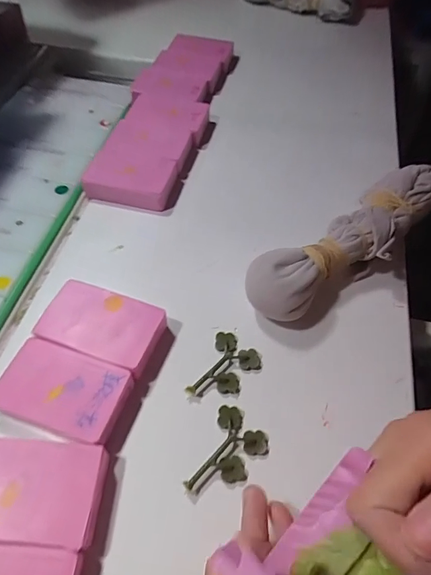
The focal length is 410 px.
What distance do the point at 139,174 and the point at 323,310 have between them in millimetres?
179

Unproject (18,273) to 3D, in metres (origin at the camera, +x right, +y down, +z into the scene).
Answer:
(-0.137, -0.009, 0.286)

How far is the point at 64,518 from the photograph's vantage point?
0.192 meters

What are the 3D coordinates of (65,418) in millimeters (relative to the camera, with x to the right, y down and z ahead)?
(-80, 70, 219)

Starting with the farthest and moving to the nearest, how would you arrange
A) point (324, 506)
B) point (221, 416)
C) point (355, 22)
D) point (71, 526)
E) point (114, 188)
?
point (355, 22) > point (114, 188) > point (221, 416) > point (71, 526) > point (324, 506)

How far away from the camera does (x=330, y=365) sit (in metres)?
0.261

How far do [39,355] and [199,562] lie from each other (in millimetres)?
138

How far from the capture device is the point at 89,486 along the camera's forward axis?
0.201 metres

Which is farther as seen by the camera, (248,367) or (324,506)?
(248,367)

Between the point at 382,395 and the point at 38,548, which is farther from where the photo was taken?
the point at 382,395

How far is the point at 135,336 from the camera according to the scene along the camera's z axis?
24.8 centimetres

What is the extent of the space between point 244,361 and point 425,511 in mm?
132

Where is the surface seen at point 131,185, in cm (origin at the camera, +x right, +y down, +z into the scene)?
(-6.7, -8.1, 32.5)

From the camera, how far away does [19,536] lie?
18.6 cm

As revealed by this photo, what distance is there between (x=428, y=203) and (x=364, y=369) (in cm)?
12.9

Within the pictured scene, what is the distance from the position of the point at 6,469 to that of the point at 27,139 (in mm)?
289

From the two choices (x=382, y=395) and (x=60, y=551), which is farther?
(x=382, y=395)

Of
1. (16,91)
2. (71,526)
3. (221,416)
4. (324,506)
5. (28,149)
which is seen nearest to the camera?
(324,506)

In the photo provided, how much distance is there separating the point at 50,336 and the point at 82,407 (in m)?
0.050

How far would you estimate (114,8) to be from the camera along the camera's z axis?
65.3 cm

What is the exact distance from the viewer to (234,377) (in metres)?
0.250

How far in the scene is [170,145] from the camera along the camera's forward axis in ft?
1.171

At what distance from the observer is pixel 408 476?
150 mm
